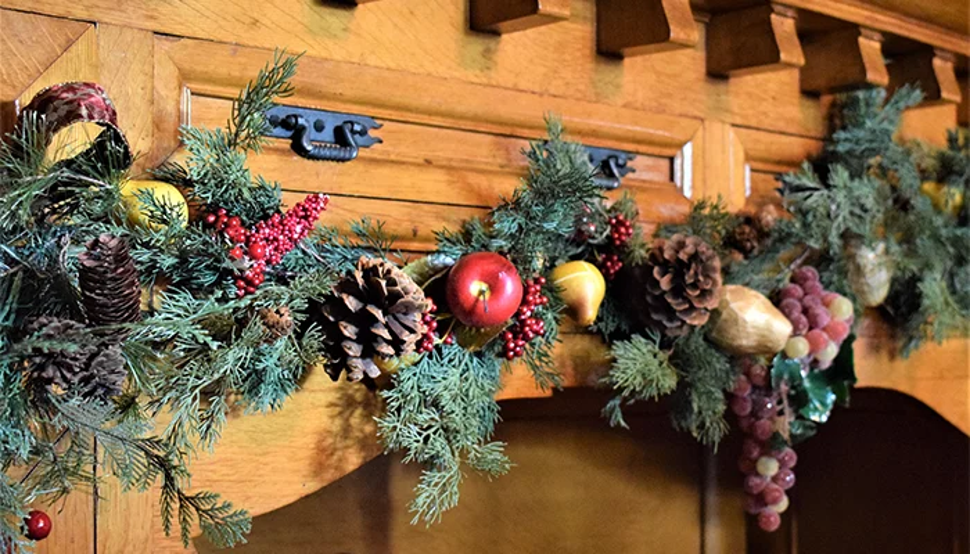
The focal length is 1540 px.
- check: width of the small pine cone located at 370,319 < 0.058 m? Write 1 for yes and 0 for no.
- 0
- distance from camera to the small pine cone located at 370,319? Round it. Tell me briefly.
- Approximately 1.1 m.
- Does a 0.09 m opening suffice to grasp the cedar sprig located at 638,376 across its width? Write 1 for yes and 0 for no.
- 1
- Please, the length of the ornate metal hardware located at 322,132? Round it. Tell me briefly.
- 0.1 m end to end.
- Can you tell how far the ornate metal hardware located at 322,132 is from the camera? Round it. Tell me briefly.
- Estimated at 1.2 m.
